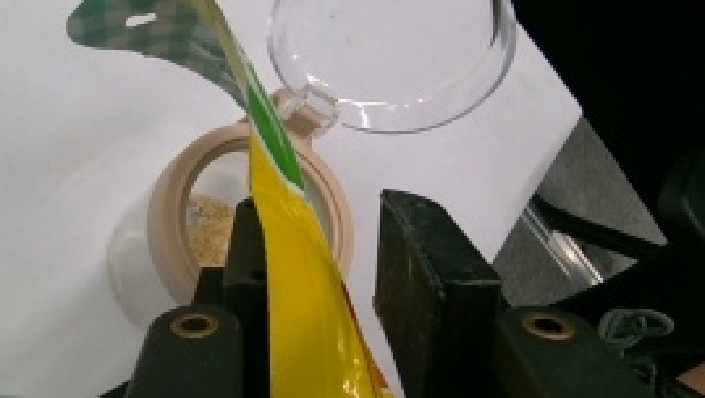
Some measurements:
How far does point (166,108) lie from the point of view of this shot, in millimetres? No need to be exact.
298
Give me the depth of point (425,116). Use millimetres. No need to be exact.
217
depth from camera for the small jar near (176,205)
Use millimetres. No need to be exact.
192
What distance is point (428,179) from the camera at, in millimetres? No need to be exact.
392
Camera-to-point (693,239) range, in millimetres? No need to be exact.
390
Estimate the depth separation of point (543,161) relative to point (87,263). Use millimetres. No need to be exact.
210
